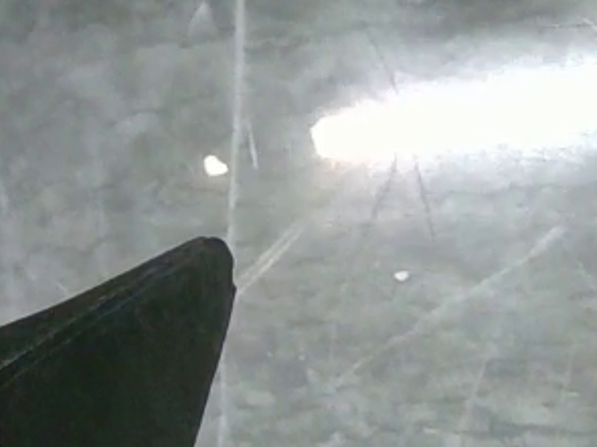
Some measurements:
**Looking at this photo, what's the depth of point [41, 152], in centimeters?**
26.5 centimeters

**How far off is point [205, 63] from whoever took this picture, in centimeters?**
22.0 centimeters

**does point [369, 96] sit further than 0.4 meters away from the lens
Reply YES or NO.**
NO

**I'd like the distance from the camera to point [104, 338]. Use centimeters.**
11.5 centimeters

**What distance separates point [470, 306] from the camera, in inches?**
8.6 inches

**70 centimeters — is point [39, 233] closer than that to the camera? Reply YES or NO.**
YES

